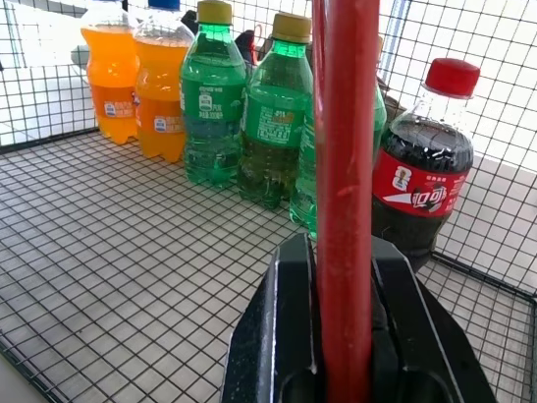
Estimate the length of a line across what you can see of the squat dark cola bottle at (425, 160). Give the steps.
Real span ≈ 5.9 cm
Opposite edges: (381, 140), (465, 178)
Span in pixels = √((465 - 381)² + (178 - 140)²) = 92 px
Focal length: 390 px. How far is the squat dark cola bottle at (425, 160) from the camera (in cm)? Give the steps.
Depth = focal length × real span / span in pixels = 390 × 5.9 / 92 = 25.0 cm
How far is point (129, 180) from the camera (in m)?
0.371
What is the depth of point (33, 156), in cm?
37.9
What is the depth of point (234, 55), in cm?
33.9
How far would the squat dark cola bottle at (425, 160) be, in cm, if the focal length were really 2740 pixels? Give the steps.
Depth = focal length × real span / span in pixels = 2740 × 5.9 / 92 = 175.7 cm
